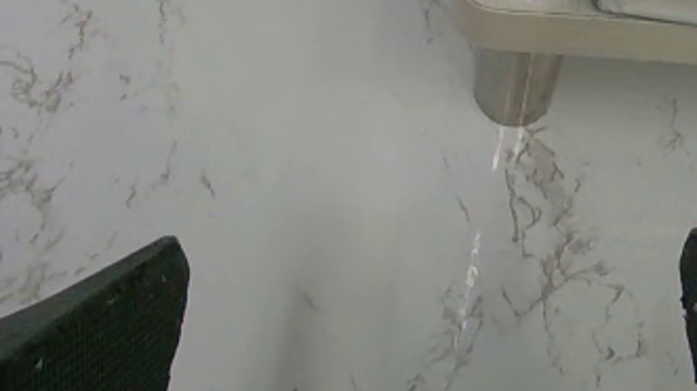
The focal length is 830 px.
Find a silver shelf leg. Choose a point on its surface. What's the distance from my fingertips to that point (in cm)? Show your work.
Where the fingertips would meet: pixel (432, 254), depth ≈ 14.9 cm
Silver shelf leg: pixel (516, 80), depth ≈ 23.1 cm
Ahead = object depth - fingertip depth = 23.1 - 14.9 = 8.2 cm
Right of the fingertips ≈ 2.3 cm
Down from the fingertips ≈ -3.8 cm
Straight-line distance = √(ahead² + right² + down²) = √(8.2² + 2.3² + (-3.8)²) = 9.3 cm
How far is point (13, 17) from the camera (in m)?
0.26
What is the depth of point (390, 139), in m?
0.24
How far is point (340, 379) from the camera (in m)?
0.21
